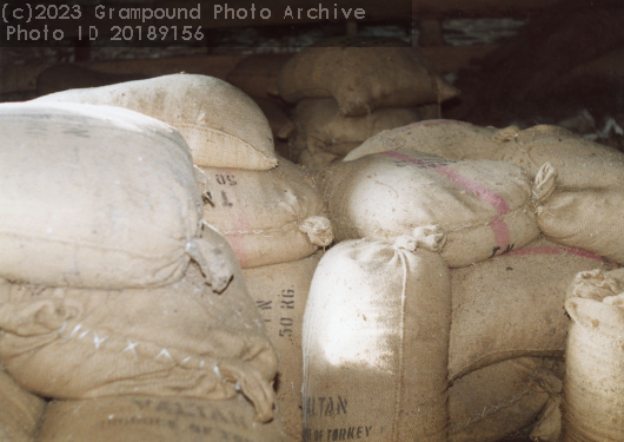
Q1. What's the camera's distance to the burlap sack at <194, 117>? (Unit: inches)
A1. Estimated at 87.2 in.

